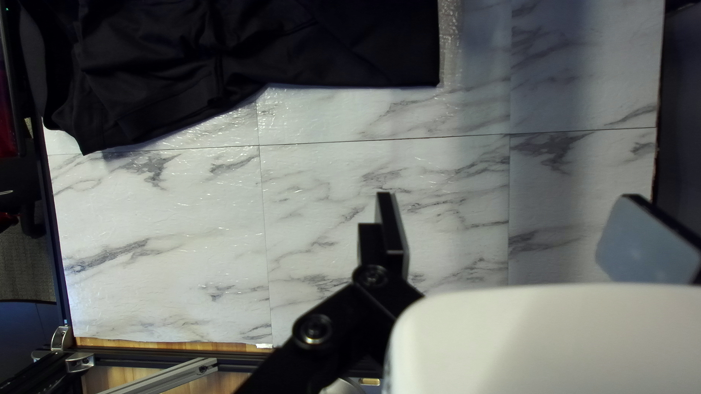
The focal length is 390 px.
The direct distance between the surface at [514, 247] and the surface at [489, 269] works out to 4.0 cm.
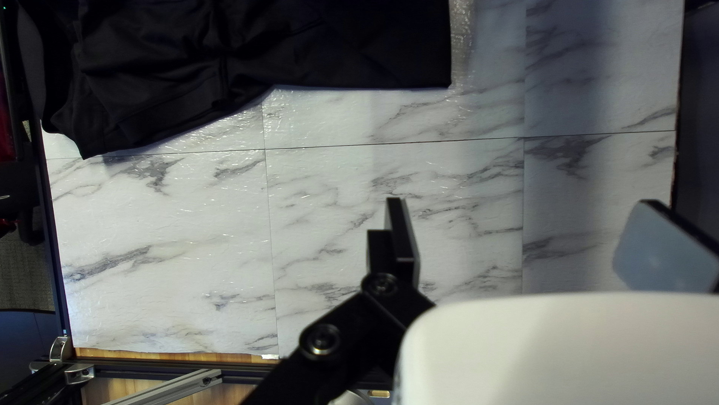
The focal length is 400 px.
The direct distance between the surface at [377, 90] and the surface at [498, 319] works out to 42.2 cm.
